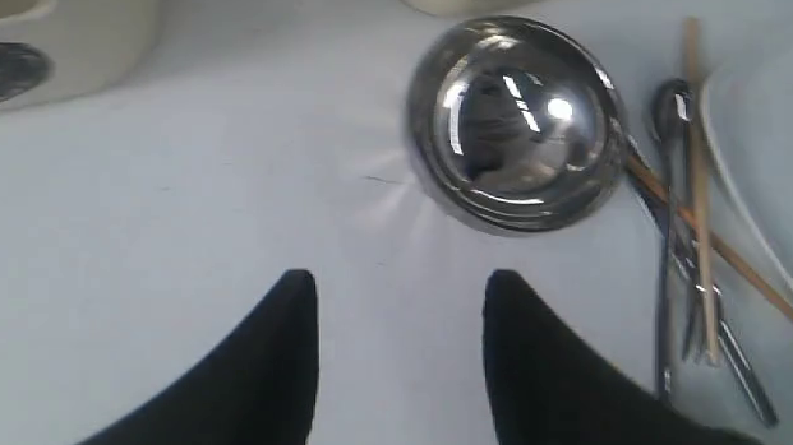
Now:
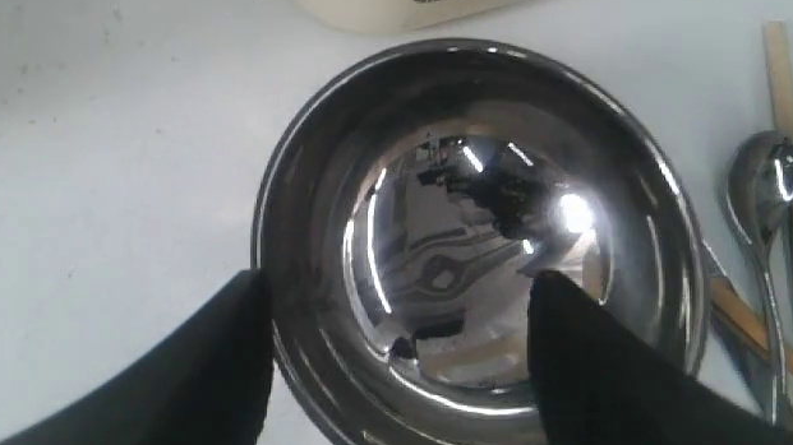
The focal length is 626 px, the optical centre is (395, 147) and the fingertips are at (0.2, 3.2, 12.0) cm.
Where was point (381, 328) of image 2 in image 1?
[460, 164]
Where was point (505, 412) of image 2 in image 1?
[523, 202]
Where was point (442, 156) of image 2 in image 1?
[493, 79]
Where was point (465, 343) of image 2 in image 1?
[503, 172]
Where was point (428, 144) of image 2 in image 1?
[486, 72]
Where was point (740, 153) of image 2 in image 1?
[660, 91]
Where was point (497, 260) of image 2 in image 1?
[519, 133]
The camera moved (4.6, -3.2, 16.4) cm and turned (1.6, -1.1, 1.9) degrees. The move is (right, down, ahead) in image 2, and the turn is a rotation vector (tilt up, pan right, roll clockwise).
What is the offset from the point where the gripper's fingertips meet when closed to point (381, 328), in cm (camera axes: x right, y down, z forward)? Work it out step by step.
Same point in image 1: (460, 164)
Lens distortion: small
Without the rotation = (460, 164) rotated by (-1.6, 1.1, -1.9) degrees = (473, 179)
Parallax in y = 179 - 328 = -149 px
Pixels from centre = 179 - 147 = 32 px
Depth = (focal length × move down - pixels from centre × move ahead) / parallax = (626 × (-3.2) - 32 × 16.4) / (-149) = (-2003.2 - 524.8) / (-149) = -2528 / (-149) = 17.0 cm
Right of the camera = (x - centre x) × depth / focal length = (381 - 395) × 17.0 / 626 = -0.4 cm
Down from the camera = (y - centre y) × depth / focal length = (328 - 147) × 17.0 / 626 = 4.9 cm
Offset = (right, down, depth) - fingertips = (-0.4, 4.9, 17.0) - (0.2, 3.2, 12.0) = (-0.6, 1.7, 5.0) cm
If I closed now, would that point be between the fingertips? no
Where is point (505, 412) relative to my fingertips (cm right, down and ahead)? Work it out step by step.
Same point in image 1: (523, 202)
Lens distortion: small
Without the rotation = (523, 202) rotated by (-1.6, 1.1, -1.9) degrees = (538, 215)
Parallax in y = 215 - 412 = -197 px
Pixels from centre = 215 - 147 = 68 px
Depth = (focal length × move down - pixels from centre × move ahead) / parallax = (626 × (-3.2) - 68 × 16.4) / (-197) = (-2003.2 - 1115.2) / (-197) = -3118.4 / (-197) = 15.8 cm
Right of the camera = (x - centre x) × depth / focal length = (505 - 395) × 15.8 / 626 = 2.8 cm
Down from the camera = (y - centre y) × depth / focal length = (412 - 147) × 15.8 / 626 = 6.7 cm
Offset = (right, down, depth) - fingertips = (2.8, 6.7, 15.8) - (0.2, 3.2, 12.0) = (2.6, 3.5, 3.8) cm
If I closed now, would that point be between the fingertips? no
